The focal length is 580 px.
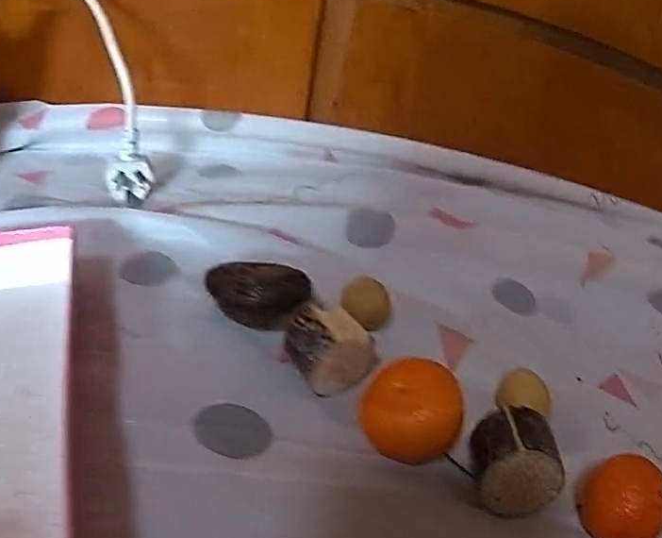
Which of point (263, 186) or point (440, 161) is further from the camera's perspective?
point (440, 161)

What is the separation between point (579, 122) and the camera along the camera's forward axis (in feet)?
1.613

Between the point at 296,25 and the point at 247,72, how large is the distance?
0.056m

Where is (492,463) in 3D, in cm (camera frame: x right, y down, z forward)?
(5.9, 6.7, 19.4)

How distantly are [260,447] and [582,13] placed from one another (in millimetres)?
451

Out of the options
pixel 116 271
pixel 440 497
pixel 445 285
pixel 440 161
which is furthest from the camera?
pixel 440 161

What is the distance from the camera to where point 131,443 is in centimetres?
19.3

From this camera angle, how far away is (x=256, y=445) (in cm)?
20.5

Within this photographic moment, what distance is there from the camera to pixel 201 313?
26.9cm

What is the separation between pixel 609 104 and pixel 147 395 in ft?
1.547

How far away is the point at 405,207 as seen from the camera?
0.414 m

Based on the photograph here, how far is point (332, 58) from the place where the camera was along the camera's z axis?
47.3cm

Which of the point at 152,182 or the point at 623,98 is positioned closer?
the point at 152,182

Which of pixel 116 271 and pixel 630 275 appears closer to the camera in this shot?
pixel 116 271

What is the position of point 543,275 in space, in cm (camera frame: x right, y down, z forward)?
(14.1, -0.1, 37.2)

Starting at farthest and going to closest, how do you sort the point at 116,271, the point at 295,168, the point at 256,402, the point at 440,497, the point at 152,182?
1. the point at 295,168
2. the point at 152,182
3. the point at 116,271
4. the point at 256,402
5. the point at 440,497

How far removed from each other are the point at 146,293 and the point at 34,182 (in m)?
0.179

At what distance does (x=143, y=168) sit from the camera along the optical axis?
0.365m

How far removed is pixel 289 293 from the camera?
0.849 feet

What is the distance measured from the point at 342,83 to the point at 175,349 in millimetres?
313

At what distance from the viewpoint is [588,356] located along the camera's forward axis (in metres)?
0.318

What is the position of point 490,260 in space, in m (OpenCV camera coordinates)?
(0.102, -0.009, 0.366)

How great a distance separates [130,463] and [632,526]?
187mm
